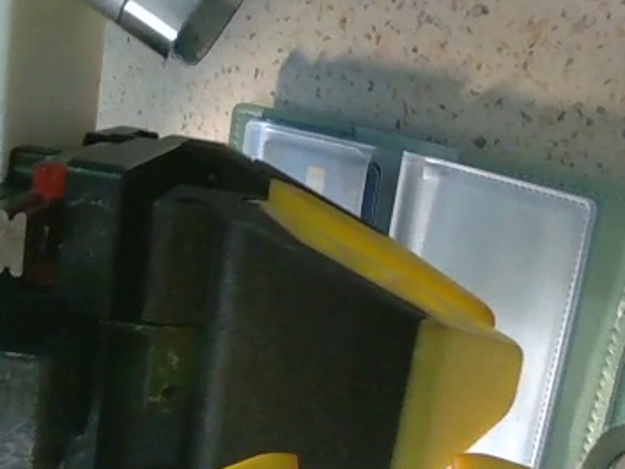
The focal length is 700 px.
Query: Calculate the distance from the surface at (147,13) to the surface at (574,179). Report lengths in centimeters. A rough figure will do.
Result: 11 cm.
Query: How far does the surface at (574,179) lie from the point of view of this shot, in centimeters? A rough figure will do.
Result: 17 cm.
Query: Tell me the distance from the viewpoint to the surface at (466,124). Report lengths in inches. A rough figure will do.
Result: 8 in.
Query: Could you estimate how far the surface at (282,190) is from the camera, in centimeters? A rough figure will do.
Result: 16 cm.
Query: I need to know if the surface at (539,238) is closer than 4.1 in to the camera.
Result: No.
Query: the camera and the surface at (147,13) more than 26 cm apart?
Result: No.
